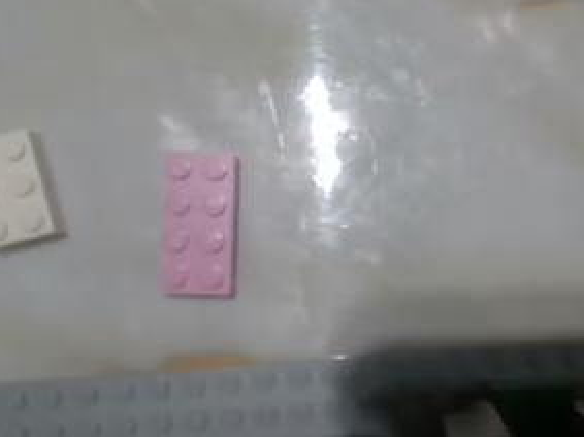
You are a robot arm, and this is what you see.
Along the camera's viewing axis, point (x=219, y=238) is 0.210 m out.
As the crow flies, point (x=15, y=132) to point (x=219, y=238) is 0.051 m.
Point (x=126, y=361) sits 0.219 m from the camera.
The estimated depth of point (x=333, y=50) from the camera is 0.219 m.
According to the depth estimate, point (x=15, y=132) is 0.213 m from the camera.
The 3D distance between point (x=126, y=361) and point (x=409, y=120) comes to 0.086 m.
